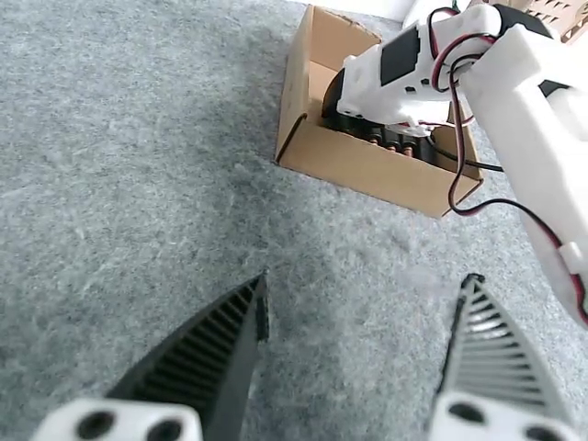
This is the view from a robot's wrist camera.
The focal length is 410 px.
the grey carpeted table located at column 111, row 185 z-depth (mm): 247
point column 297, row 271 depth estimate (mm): 263
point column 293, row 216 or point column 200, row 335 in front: point column 200, row 335
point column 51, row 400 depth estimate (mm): 178
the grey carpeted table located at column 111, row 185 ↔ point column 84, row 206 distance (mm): 21
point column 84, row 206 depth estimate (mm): 233
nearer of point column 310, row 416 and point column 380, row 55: point column 310, row 416
